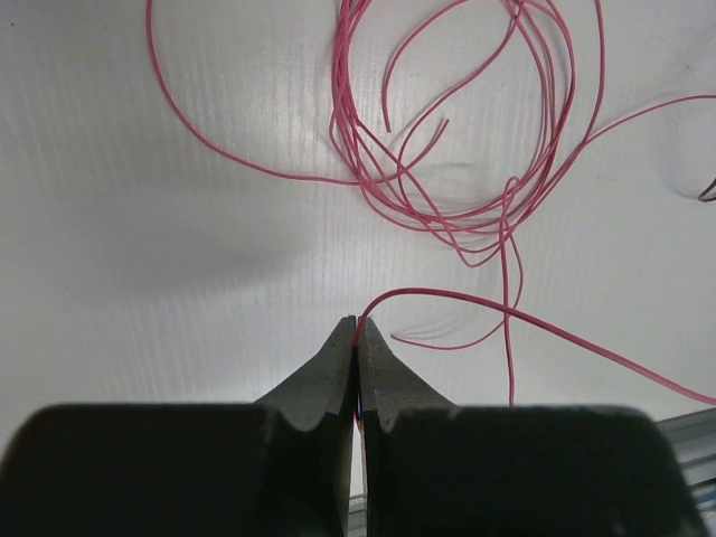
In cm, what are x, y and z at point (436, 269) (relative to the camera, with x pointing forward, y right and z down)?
(20.4, 4.1, -0.6)

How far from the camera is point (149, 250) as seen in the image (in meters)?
0.17

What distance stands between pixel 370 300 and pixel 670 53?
0.18 m

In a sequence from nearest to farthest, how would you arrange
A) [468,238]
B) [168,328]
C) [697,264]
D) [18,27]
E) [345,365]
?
[345,365]
[18,27]
[168,328]
[468,238]
[697,264]

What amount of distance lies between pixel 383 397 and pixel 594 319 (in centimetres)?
21.5

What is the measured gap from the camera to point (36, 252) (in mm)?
156

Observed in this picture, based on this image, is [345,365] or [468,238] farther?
[468,238]

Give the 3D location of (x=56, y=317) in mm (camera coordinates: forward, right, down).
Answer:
(167, -111, 13)

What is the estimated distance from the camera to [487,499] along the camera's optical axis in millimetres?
29

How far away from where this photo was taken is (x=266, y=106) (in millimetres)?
158

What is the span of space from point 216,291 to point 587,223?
7.23 inches

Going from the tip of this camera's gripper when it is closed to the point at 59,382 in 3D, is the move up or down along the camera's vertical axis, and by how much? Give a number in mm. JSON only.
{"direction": "down", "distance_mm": 23}

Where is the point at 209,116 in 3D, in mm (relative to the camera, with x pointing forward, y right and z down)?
(154, -49, -58)

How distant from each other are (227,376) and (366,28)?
153 millimetres

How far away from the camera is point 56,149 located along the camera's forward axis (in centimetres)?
14.6

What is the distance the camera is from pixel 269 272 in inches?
7.19

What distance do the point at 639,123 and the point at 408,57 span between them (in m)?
0.12

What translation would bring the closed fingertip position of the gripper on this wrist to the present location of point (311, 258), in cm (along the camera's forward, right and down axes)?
(3.6, -1.4, -2.7)

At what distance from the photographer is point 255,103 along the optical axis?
0.16 metres

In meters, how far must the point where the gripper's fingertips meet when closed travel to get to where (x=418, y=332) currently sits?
0.08

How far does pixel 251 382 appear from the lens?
0.20 metres

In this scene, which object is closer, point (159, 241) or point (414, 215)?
point (159, 241)

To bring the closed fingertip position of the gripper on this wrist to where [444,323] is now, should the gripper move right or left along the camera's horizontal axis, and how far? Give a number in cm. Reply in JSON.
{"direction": "right", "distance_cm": 5.0}

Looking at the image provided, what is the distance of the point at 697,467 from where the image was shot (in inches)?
13.52

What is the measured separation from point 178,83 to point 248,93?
23 millimetres

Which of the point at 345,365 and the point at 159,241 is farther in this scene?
the point at 159,241

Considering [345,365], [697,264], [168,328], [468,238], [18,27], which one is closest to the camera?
[345,365]
